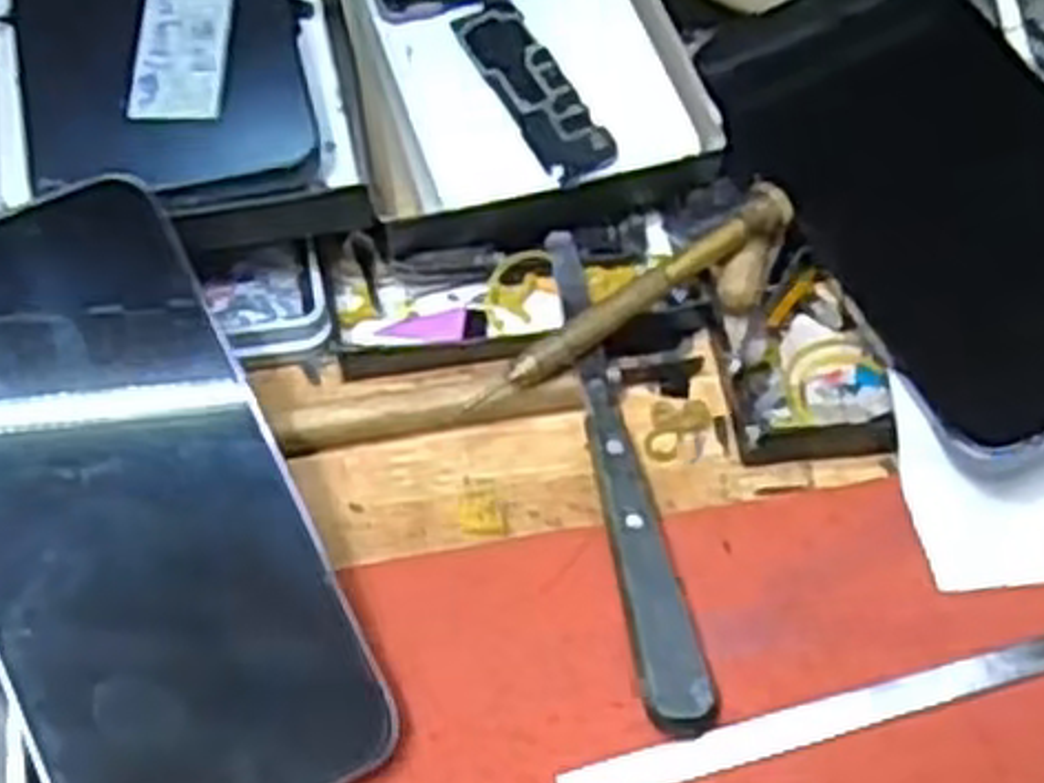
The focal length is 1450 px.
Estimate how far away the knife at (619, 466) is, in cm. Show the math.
Opposite edges: (549, 236), (689, 733)
True span across the line of sight ≈ 13.0 cm
Span in pixels = √((689 - 549)² + (733 - 236)²) = 516 px
Depth = focal length · true span / span in pixels = 1450 · 13.0 / 516 = 36.5 cm
